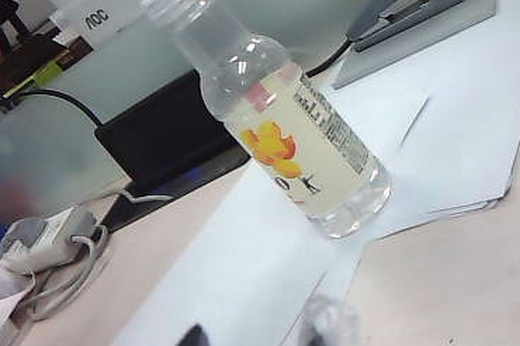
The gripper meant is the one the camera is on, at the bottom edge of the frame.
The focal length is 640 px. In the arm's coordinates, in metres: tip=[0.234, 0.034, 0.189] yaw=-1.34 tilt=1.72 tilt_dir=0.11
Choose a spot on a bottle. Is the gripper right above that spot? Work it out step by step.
Bottle: at (278, 123)
Where the gripper would land: below the image
Error right in the image: about -0.070 m
Error up in the image: about 0.288 m
Image right, in the arm's axes = (cos(yaw), sin(yaw)) = (cos(-1.34), sin(-1.34)) = (0.229, -0.973)
Image up, in the arm's axes = (-sin(yaw), cos(yaw)) = (0.973, 0.229)
Move = error right * image right + error up * image up = -0.070 * (0.229, -0.973) + 0.288 * (0.973, 0.229) = (0.264, 0.134) m
Goal = tip + move = (0.234, 0.034) + (0.264, 0.134) = (0.498, 0.168) m
Distance to move = sqrt(0.264^2 + 0.134^2) = 0.296 m
Lined up (within 0.02 m)? 0.296 >= 0.02, so no
